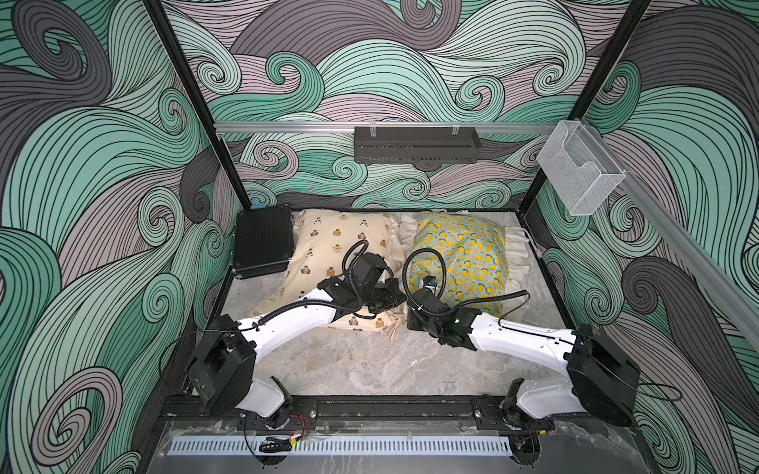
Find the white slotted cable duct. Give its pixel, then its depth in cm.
(494, 444), 70.9 cm
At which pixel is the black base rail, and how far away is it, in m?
(304, 414), 0.740 m
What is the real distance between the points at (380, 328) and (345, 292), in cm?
32.3
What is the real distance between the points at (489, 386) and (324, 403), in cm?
45.7
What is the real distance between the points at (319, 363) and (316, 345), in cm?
5.4
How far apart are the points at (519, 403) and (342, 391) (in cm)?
43.7
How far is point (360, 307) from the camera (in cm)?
59.2
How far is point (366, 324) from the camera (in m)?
0.868
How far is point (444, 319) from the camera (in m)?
0.648
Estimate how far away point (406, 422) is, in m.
0.740
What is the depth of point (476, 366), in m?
0.833
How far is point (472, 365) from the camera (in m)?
0.834
